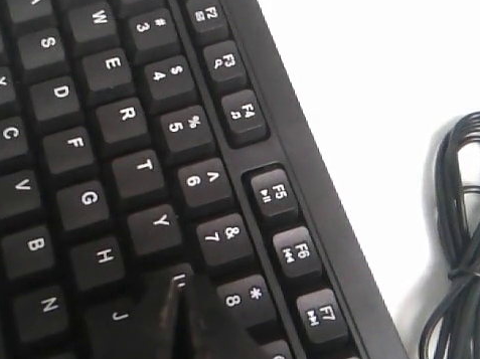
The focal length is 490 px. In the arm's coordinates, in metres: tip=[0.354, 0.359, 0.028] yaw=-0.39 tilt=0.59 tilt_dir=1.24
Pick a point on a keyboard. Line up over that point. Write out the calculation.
Keyboard: pixel (75, 139)
Where the gripper would land: (180, 336)
Error right in the image ≈ -0.035 m
Error up in the image ≈ 0.060 m
Image right, in the arm's axes = (cos(yaw), sin(yaw)) = (cos(-0.39), sin(-0.39)) = (0.925, -0.380)
Image up, in the arm's axes = (-sin(yaw), cos(yaw)) = (0.380, 0.925)
Move = error right × image right + error up × image up = -0.035 × (0.925, -0.380) + 0.060 × (0.380, 0.925) = (-0.010, 0.069) m
Goal = tip + move = (0.354, 0.359) + (-0.010, 0.069) = (0.344, 0.428) m
Length of the move = √((-0.010)² + 0.069²) = 0.070 m
Lined up already (within 0.02 m)? 0.070 ≥ 0.02, so no
